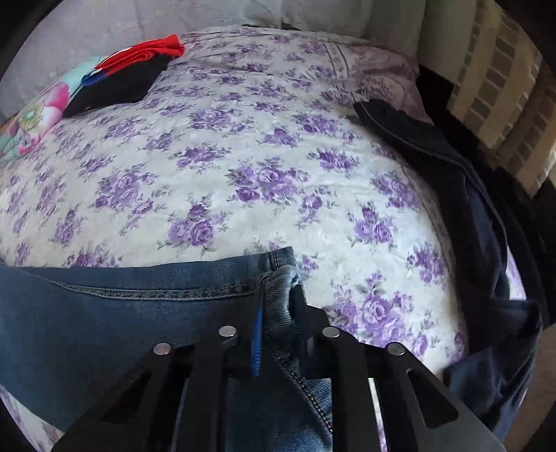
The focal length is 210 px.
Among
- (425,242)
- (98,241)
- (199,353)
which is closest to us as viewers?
(199,353)

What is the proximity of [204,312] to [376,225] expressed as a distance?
0.549 feet

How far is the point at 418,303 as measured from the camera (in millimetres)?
150

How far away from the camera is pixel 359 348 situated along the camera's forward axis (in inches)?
2.64

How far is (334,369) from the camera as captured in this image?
63mm

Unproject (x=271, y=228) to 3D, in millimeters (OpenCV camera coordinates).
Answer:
(-5, -7, 176)

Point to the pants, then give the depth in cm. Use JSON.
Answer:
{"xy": [104, 313], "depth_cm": 11.3}

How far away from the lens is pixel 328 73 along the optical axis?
0.391 meters

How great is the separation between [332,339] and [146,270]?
136 mm

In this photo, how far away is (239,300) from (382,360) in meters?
0.096

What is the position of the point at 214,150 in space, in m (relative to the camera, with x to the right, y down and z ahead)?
(-0.074, -0.099, 0.226)

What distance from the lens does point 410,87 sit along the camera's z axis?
1.247 feet

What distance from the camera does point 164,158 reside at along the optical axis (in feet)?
0.695

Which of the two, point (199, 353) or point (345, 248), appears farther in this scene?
point (345, 248)

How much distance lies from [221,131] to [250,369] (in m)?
0.269

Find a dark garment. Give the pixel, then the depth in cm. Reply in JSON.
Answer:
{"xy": [451, 181], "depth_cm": 19.5}

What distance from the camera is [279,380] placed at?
10.8 centimetres

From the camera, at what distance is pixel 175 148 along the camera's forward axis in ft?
0.731

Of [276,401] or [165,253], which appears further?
[165,253]
